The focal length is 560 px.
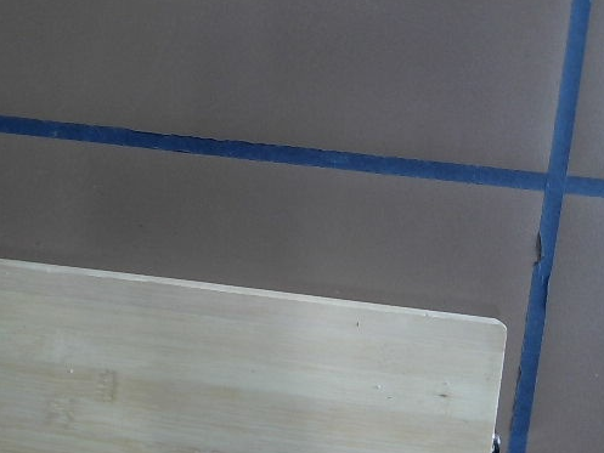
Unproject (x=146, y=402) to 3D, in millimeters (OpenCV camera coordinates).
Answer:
(-89, 101, 321)

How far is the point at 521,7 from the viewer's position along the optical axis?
1.035 feet

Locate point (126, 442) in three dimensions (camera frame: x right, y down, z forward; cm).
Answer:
(-10.1, 12.5, 32.2)

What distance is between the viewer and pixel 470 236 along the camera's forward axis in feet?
1.060

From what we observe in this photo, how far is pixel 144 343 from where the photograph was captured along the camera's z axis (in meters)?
0.320

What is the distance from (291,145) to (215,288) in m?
0.093

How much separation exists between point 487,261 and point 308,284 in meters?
0.104

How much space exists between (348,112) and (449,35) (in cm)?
7.0

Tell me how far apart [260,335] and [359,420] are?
73mm

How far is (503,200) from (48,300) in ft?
0.876

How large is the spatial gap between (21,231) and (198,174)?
11.2 cm

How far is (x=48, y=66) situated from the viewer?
32.7cm

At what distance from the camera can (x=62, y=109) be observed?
0.328m

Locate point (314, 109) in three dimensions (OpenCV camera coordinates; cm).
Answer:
(0.7, -6.7, 32.3)

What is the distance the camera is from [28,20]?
12.85 inches

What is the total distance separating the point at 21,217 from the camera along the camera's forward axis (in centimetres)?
33.2

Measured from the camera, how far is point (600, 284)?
32.2 cm

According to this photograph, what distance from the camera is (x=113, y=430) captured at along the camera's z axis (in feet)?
1.055
